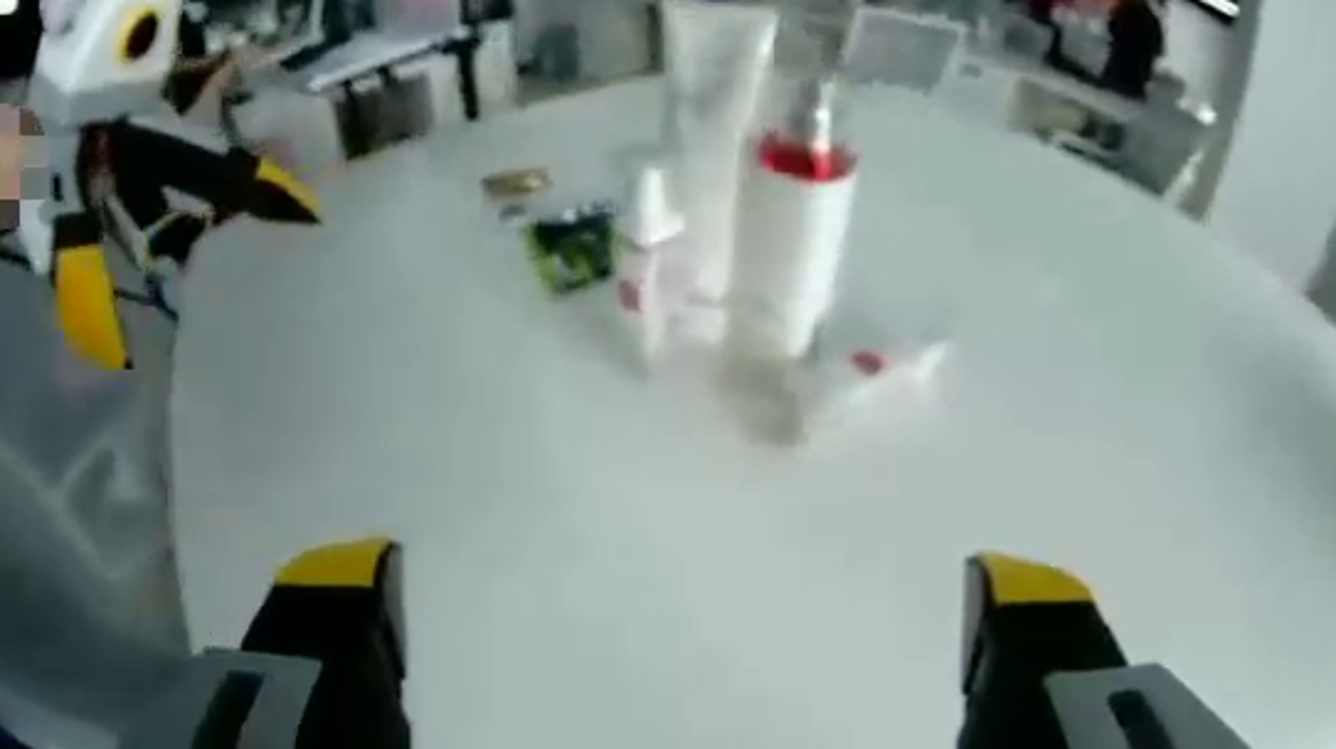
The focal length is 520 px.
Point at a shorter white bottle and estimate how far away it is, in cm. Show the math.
Position in the image: (647, 272)
Endpoints: (615, 267), (679, 267)
Apparent span = 679 - 615 = 64 px
Actual span: about 3.1 cm
Distance = focal length * actual span / apparent span = 520 * 3.1 / 64 = 25.2 cm
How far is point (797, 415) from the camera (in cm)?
26.3
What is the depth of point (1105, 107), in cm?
160.0
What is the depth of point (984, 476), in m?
0.227
